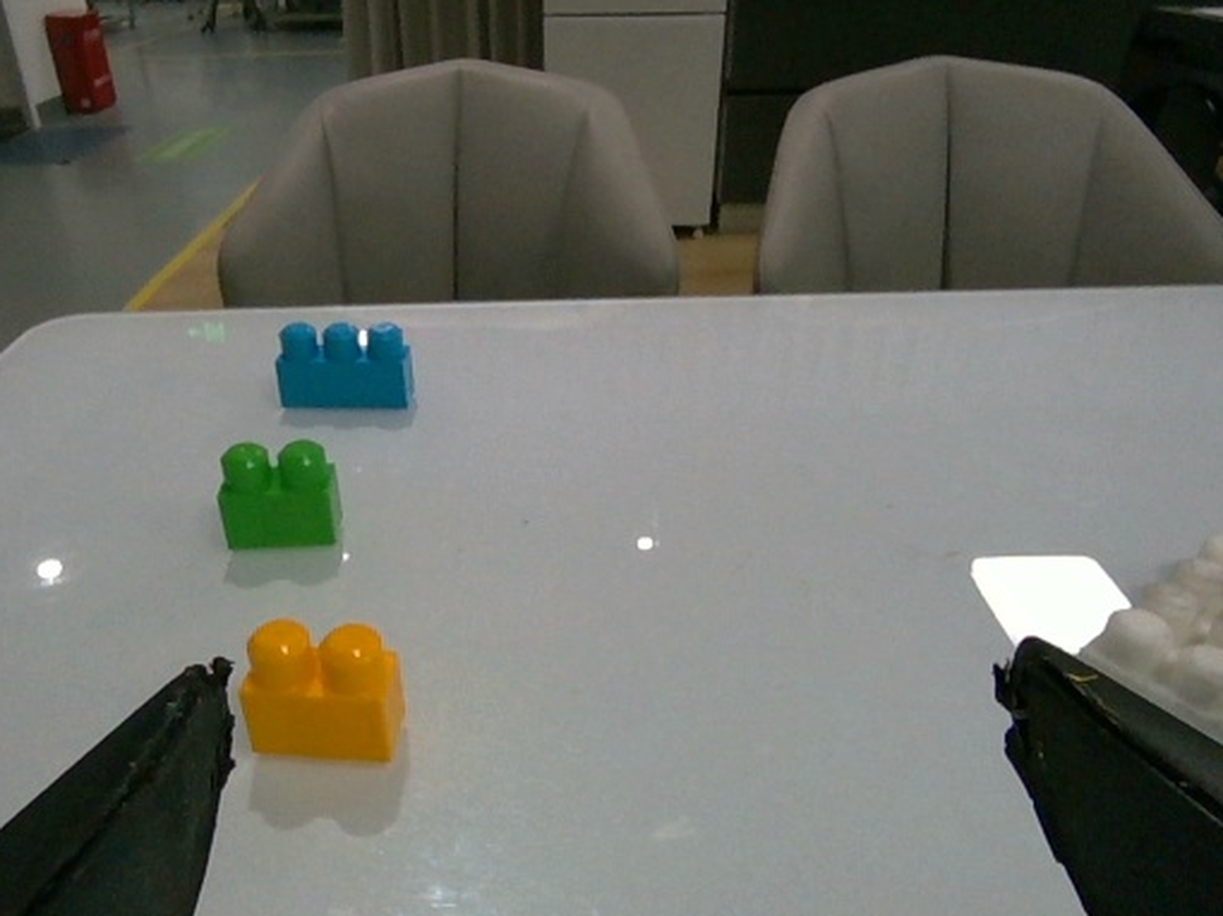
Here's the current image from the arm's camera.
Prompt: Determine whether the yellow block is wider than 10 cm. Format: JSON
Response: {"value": false}

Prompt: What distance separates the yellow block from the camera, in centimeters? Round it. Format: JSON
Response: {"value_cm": 40}

